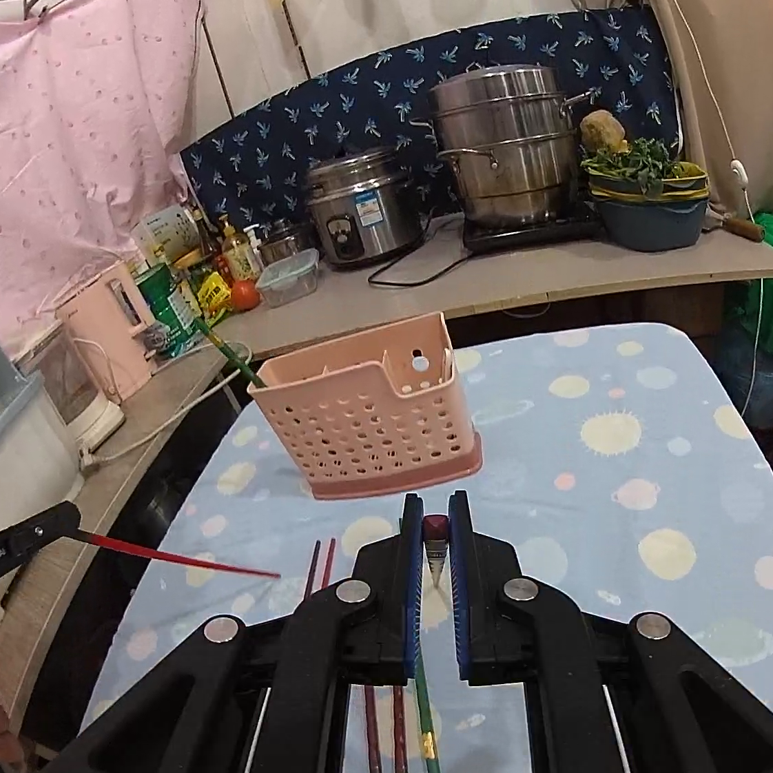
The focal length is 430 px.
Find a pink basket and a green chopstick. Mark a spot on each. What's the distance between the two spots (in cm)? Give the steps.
Pink basket: at (370, 413), depth ≈ 36.3 cm
Green chopstick: at (424, 699), depth ≈ 24.2 cm
Offset across the image ≈ 20.0 cm
Depth offset = 36.3 − 24.2 = 12.1 cm
Distance = √(offset across the image² + depth offset²) = √(20.0² + 12.1²) = 23.4 cm
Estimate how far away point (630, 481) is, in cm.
34.1
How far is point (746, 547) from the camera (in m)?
0.25
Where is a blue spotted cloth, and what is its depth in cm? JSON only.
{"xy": [248, 171], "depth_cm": 105.5}
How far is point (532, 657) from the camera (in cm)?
5.9
